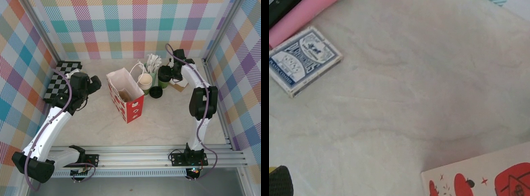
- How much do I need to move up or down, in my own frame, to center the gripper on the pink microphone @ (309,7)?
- 0.3 centimetres up
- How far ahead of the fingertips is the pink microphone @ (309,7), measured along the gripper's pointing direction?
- roughly 32.0 centimetres
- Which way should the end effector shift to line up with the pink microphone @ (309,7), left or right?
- left
